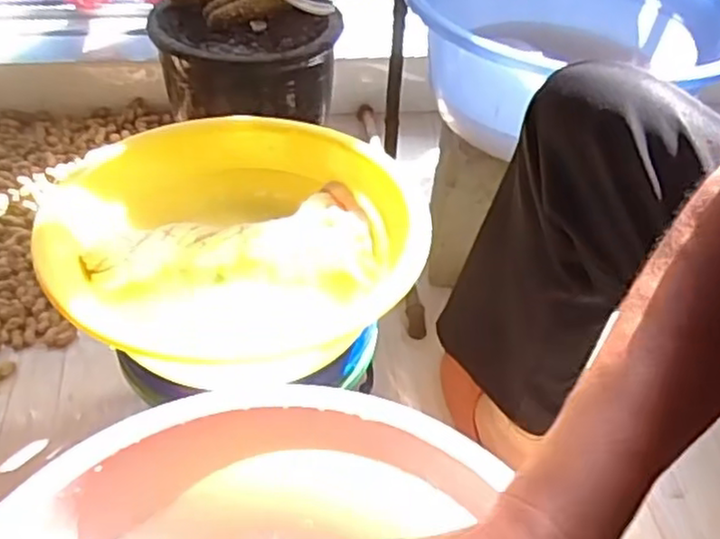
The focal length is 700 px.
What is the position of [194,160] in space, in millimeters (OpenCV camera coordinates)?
(-183, -121, 775)

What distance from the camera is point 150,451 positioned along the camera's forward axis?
1.423ft

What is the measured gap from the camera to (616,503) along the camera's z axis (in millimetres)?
278

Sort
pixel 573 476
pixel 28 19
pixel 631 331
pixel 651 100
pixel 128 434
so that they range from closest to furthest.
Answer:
pixel 573 476
pixel 631 331
pixel 128 434
pixel 651 100
pixel 28 19

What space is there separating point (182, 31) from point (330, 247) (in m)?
0.441

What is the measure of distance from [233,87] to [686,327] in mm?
715

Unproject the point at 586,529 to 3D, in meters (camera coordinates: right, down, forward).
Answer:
(0.088, 0.101, 0.272)

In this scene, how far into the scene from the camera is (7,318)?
3.110ft

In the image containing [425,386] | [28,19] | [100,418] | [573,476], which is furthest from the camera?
[28,19]

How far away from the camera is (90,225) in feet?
2.133

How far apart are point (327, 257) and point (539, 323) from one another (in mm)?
220

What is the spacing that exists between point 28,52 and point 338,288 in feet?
3.079

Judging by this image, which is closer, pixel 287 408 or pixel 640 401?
pixel 640 401

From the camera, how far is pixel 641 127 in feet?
1.569

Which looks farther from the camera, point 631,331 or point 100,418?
point 100,418

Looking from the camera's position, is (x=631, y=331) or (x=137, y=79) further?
(x=137, y=79)

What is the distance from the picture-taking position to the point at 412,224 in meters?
0.612

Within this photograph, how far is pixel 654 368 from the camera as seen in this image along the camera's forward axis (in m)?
0.301

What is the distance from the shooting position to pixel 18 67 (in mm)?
1286

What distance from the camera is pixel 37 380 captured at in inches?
34.82

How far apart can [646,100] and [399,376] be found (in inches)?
22.21

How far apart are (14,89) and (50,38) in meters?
0.137

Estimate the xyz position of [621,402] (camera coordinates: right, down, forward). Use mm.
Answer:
(111, 57, 297)
